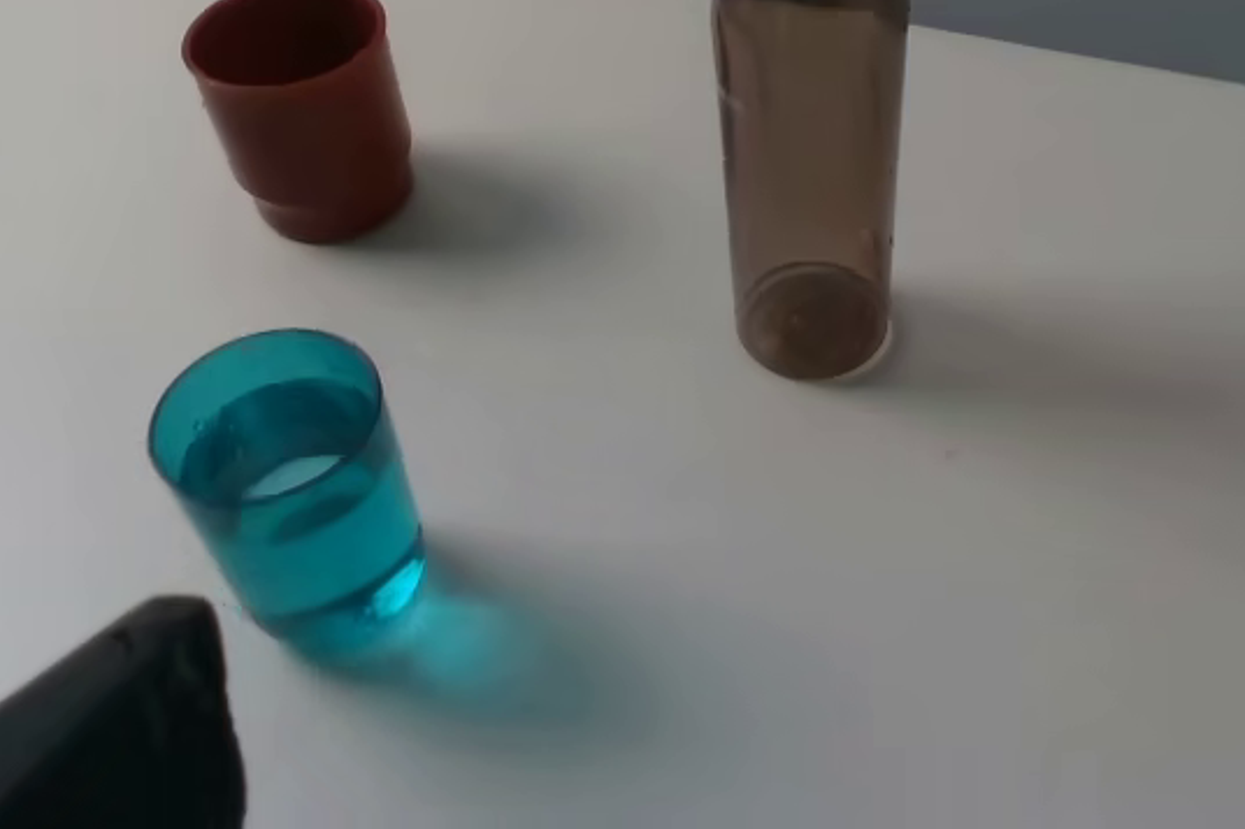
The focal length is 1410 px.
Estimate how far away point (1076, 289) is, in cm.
58.9
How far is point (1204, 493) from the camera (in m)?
0.52
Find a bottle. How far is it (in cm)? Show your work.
Pixel: (811, 110)
Endpoints: (718, 95), (902, 95)
Span in the image = 902 − 718 = 184 px
Actual span ≈ 6.2 cm
Depth = focal length × actual span / span in the image = 1410 × 6.2 / 184 = 47.5 cm
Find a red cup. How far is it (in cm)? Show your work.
Pixel: (303, 105)
Endpoints: (224, 146), (394, 71)
Span in the image = √((394 − 224)² + (146 − 71)²) = 186 px
Actual span ≈ 7.5 cm
Depth = focal length × actual span / span in the image = 1410 × 7.5 / 186 = 56.9 cm
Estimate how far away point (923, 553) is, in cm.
50.0
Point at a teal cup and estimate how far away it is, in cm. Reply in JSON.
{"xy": [291, 493], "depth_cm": 41.3}
